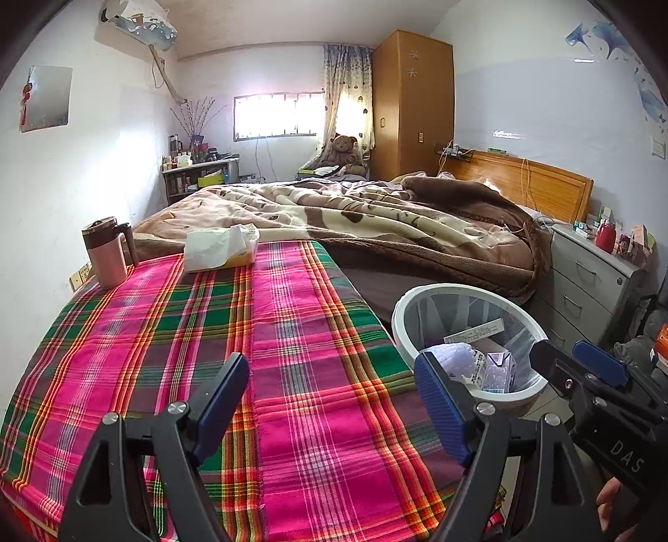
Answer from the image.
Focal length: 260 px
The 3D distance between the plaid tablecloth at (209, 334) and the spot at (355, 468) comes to 23.2 cm.
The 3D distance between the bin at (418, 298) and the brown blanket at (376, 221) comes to 47.7 cm.
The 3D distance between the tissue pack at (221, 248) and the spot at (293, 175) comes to 245.2 cm.
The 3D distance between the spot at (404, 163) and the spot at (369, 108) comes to 92.1 cm.
